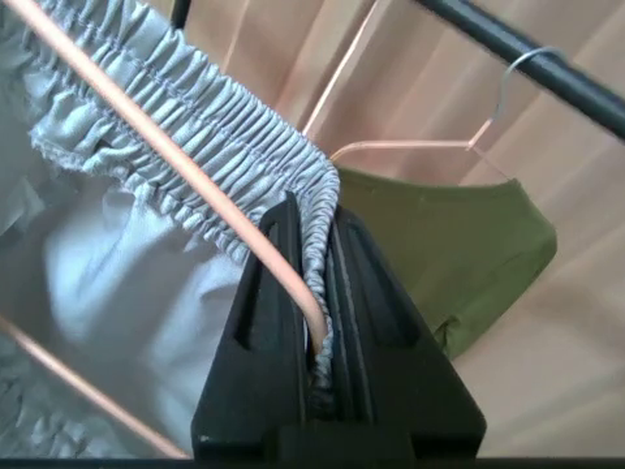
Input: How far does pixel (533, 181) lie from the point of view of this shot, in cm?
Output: About 65.9 cm
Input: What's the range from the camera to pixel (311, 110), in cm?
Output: About 76.8 cm
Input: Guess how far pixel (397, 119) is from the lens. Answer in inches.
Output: About 28.1 in
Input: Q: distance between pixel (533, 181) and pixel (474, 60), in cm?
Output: About 20.1 cm
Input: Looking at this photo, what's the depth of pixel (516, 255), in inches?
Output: About 18.7 in
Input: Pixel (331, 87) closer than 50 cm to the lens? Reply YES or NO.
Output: NO
